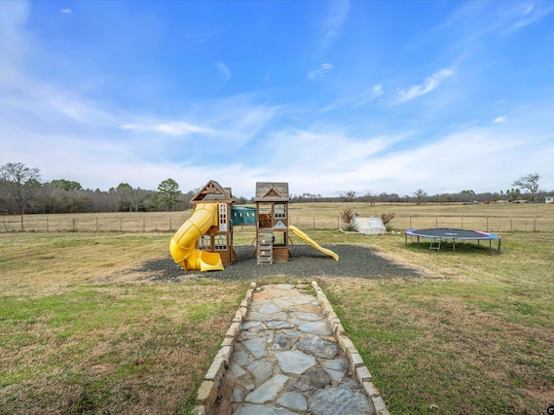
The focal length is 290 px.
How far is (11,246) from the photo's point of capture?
16640mm

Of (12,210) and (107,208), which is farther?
(107,208)

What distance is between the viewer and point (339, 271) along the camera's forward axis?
9.84 meters

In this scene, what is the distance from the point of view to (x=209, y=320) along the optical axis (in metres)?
5.56

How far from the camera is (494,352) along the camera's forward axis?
4260 mm

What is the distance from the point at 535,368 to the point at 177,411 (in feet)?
15.0

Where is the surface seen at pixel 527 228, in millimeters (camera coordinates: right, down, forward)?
(19483, 1697, 22090)

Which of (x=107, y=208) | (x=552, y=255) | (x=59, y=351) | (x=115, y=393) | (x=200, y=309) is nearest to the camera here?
(x=115, y=393)

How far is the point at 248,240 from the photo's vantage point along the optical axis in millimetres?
18621

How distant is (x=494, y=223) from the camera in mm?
27412

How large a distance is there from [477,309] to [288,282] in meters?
4.65

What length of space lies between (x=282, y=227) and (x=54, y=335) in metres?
8.12

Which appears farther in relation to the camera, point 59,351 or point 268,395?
point 59,351

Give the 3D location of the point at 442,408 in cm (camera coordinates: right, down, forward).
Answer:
(178, 217, 306)

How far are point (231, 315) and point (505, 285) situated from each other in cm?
777

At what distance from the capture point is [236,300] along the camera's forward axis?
6833 millimetres

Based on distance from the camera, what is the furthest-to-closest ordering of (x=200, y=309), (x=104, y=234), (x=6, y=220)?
(x=6, y=220), (x=104, y=234), (x=200, y=309)

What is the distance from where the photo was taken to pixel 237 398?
3329mm

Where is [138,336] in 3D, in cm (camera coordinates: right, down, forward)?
(-233, 219, 487)

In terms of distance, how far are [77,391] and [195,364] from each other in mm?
1333

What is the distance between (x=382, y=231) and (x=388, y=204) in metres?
53.9

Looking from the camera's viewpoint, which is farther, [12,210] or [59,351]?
[12,210]

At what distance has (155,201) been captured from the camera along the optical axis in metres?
67.0
